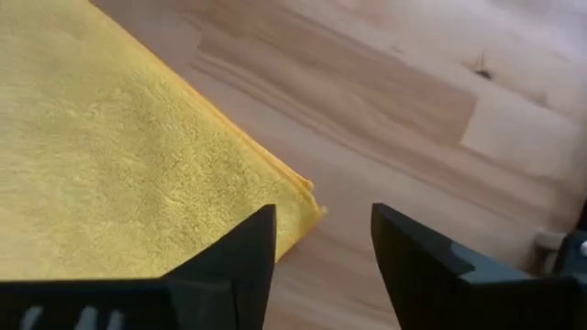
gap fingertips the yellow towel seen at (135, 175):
0.121 m
